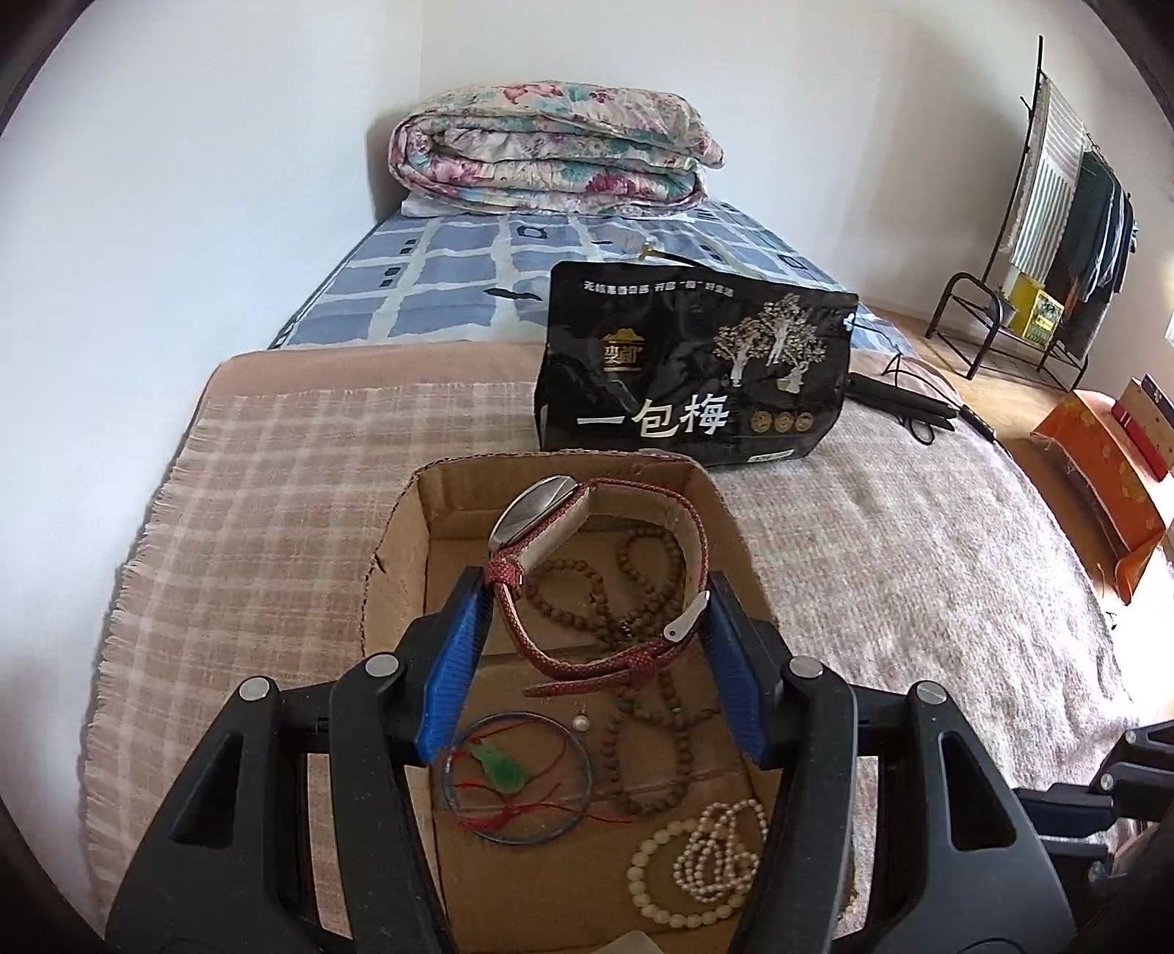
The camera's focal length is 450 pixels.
Given that the black snack bag at (711, 365) won't move, must the cardboard box at (413, 564) go left or right to reach it?
right
Moving the watch so it sits at the cardboard box at (413, 564): farther from the camera, or closer to the camera?
farther
Is the watch thinner than 0.09 metres in width? Answer yes or no.
yes
To put the watch at the black snack bag at (711, 365), which way in the frame must it move? Answer with up or down.
up
From the cardboard box at (413, 564), which vertical direction in the image leads to the black snack bag at (711, 365)? Say up or down.
up
does moving the watch to the black snack bag at (711, 365) mean bringing it closer to the camera or farther from the camera?
farther
